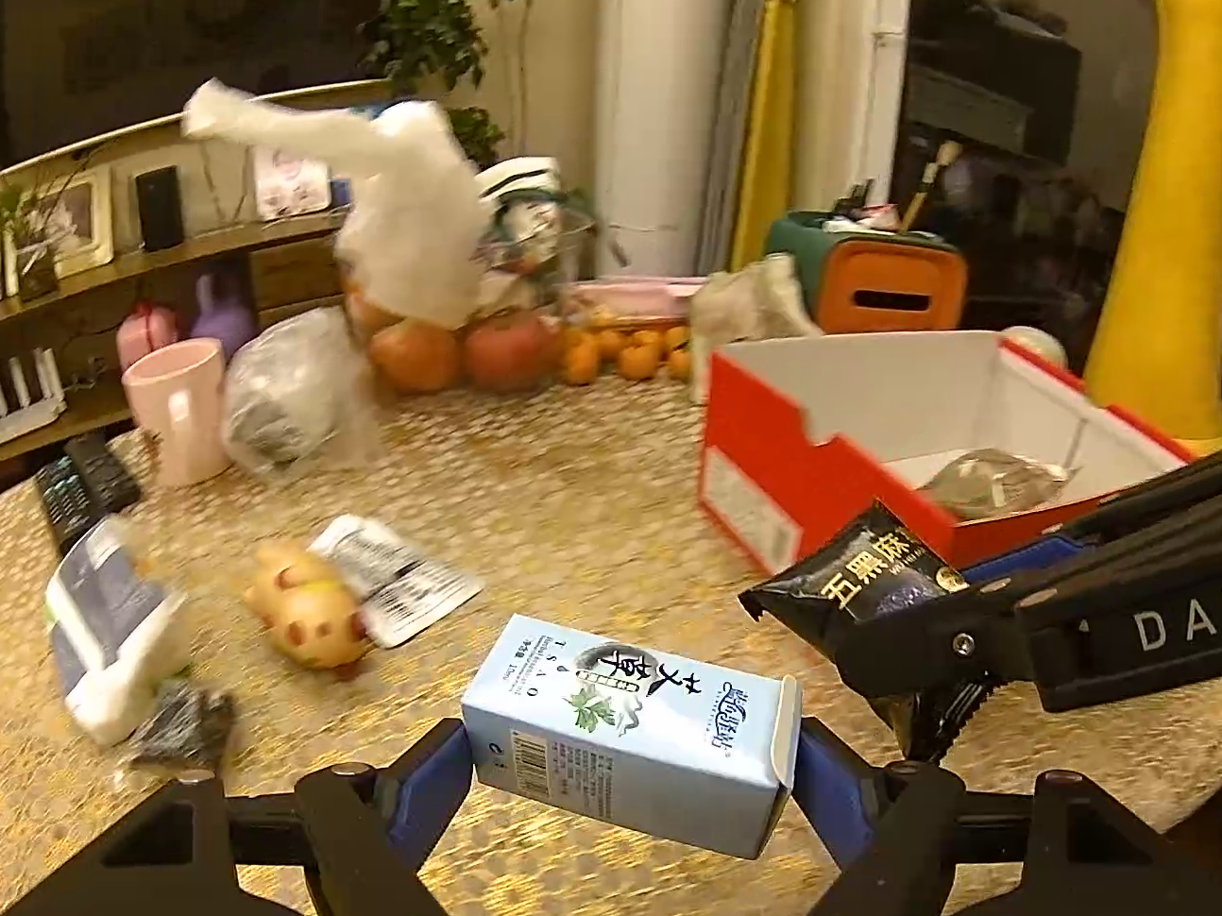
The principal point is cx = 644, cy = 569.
[request] where is the packet relative to the camera? answer as x, y, z in meters, using x right, y down, z forward.
[reply] (0.059, 0.006, 0.172)
